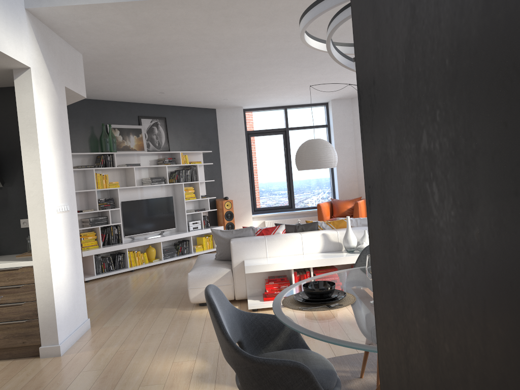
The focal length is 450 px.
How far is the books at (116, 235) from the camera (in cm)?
773.3
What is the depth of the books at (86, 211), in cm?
733.9
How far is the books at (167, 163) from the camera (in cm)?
860.8
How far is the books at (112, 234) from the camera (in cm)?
769.1
